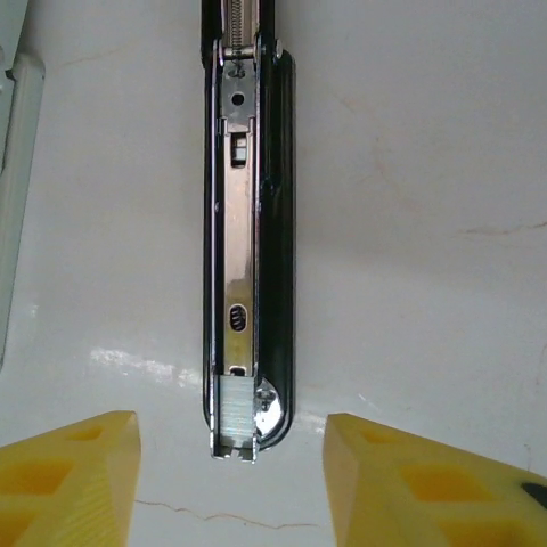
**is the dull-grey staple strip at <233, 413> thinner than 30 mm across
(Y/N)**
Y

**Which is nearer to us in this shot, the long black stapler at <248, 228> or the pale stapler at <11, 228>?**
The long black stapler

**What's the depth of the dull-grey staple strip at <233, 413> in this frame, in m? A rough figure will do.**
~0.16 m

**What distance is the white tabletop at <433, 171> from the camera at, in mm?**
~156 mm

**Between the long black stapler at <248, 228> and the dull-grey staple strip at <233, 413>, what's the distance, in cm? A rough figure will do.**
~6 cm

